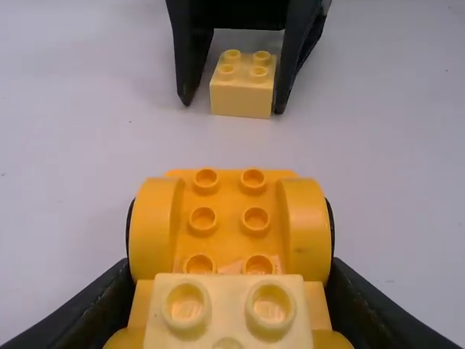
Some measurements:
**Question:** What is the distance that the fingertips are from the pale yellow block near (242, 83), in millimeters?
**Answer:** Looks like 93 mm.

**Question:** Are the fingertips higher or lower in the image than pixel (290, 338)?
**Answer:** The fingertips are higher in the image.

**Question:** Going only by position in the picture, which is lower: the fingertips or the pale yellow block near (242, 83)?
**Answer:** The fingertips are lower in the picture.

